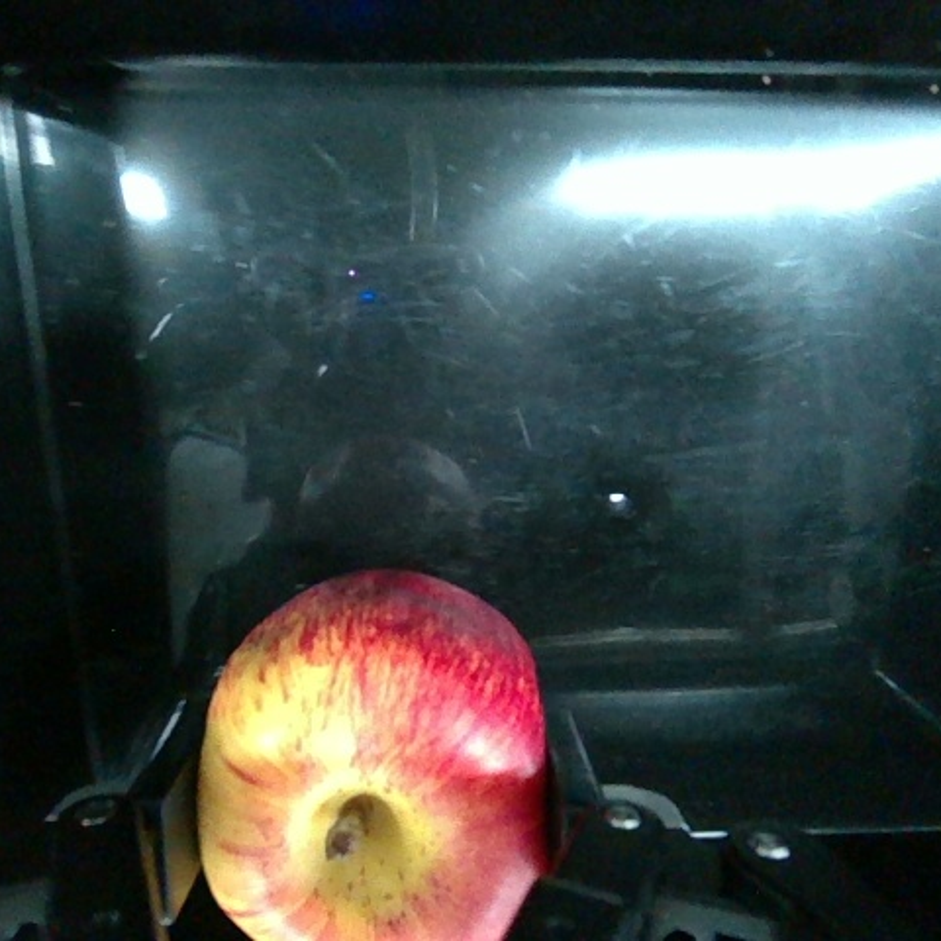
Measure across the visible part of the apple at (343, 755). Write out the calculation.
True span ≈ 6.1 cm
Edge pixels: (200, 755), (545, 755)
Span in the image = 545 − 200 = 345 px
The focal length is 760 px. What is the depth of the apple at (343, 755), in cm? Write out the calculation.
Depth = focal length × true span / span in the image = 760 × 6.1 / 345 = 13.4 cm
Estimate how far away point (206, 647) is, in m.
0.21
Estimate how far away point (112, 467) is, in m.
0.20
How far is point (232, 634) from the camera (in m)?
0.21
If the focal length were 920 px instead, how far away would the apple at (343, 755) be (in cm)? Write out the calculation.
Depth = focal length × true span / span in the image = 920 × 6.1 / 345 = 16.3 cm
